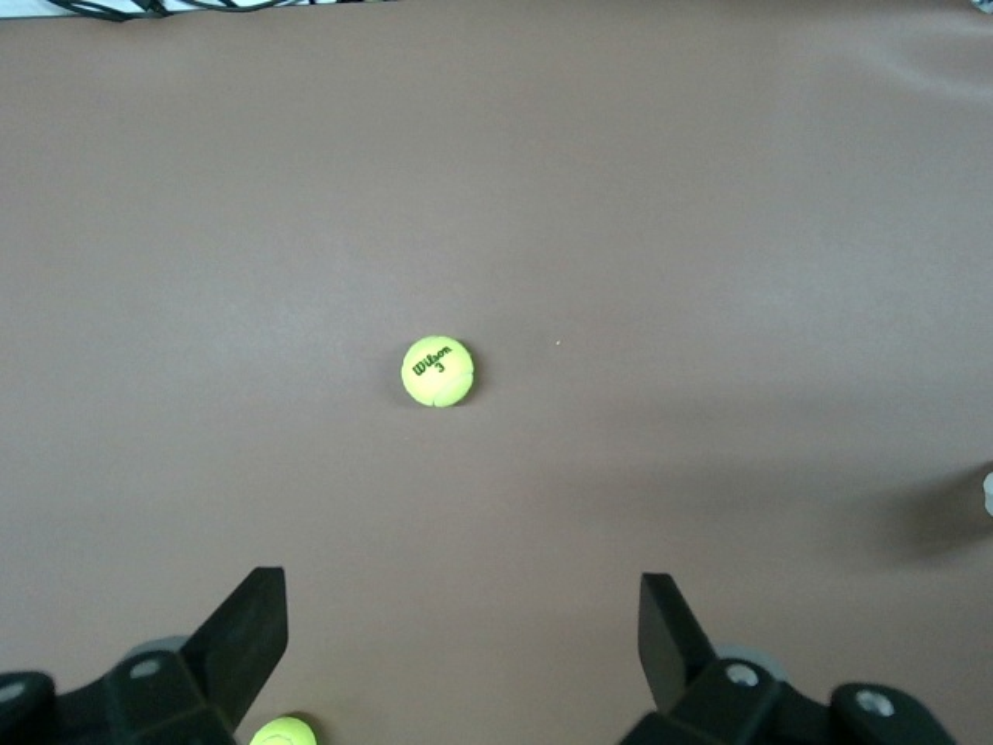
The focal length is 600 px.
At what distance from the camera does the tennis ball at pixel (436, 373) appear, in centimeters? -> 55.6
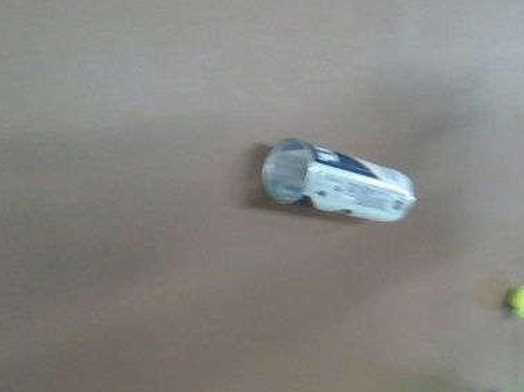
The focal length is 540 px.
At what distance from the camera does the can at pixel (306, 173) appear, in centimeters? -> 62.4
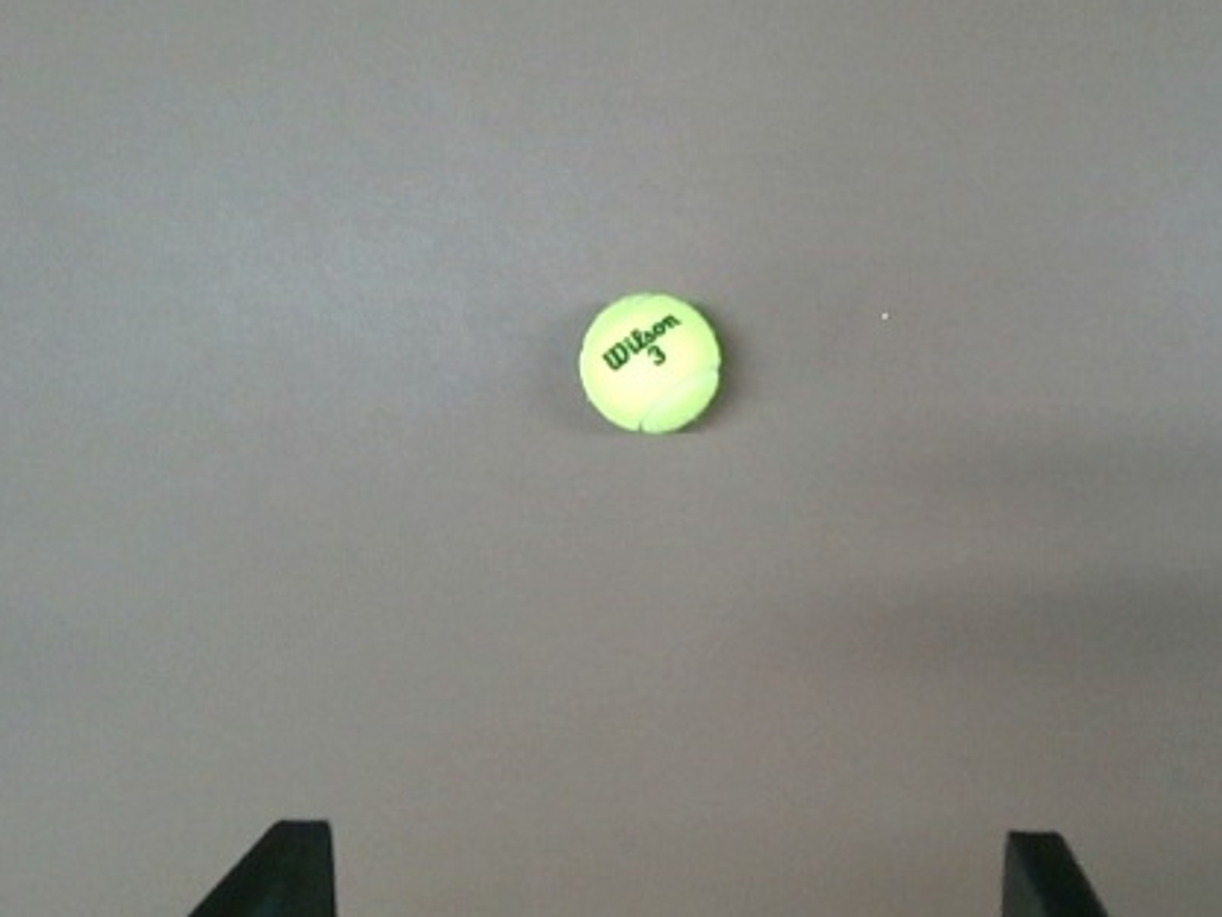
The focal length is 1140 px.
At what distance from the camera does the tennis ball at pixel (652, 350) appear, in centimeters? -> 53.6
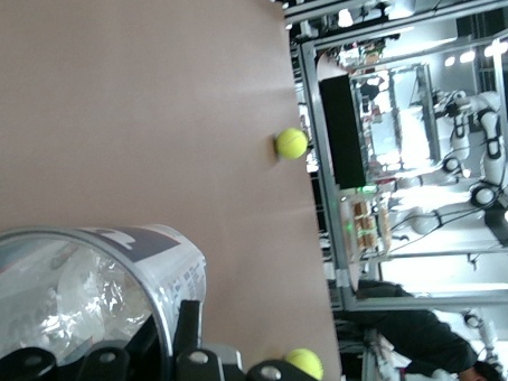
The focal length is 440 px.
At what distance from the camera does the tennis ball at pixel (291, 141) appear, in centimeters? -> 94.5
